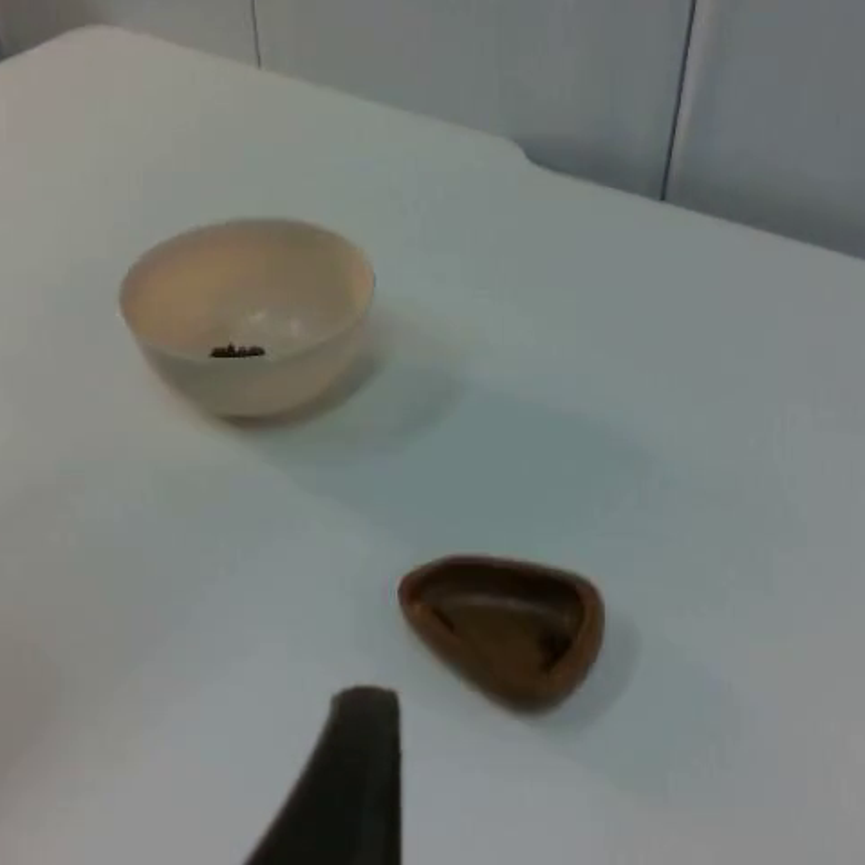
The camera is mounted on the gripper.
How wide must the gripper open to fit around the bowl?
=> ~13.6cm
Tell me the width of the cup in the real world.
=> ~9.1cm
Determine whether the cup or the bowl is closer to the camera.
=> The cup
